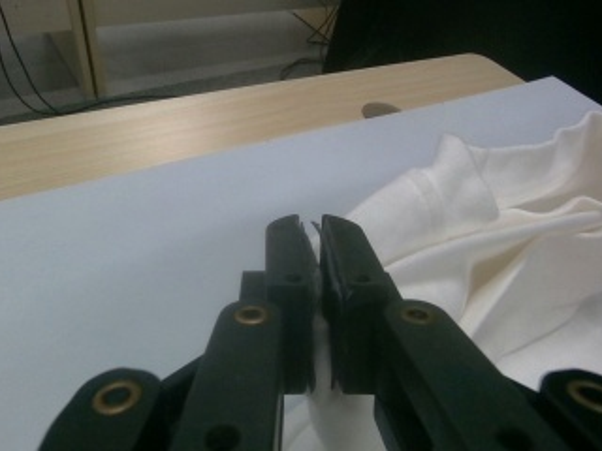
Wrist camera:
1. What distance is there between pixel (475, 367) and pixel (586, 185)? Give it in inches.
~7.8 inches.
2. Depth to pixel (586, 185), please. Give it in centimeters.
~21.4 centimeters.
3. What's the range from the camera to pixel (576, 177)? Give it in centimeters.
~21.4 centimeters.
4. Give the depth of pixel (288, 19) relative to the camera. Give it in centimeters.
~202.1 centimeters.
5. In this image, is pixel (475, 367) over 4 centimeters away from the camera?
Yes.
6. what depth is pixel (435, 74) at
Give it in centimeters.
~50.0 centimeters.
